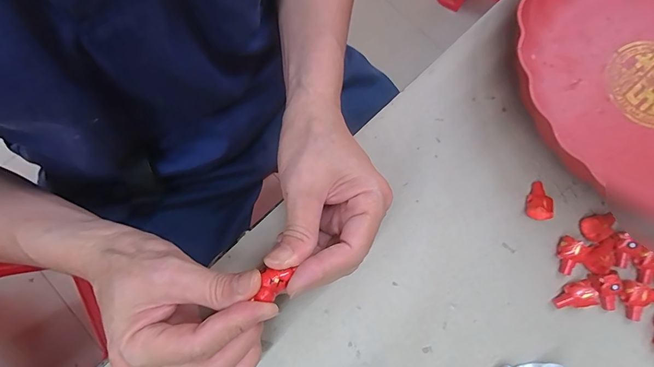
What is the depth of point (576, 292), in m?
0.245
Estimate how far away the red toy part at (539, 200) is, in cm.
26.8
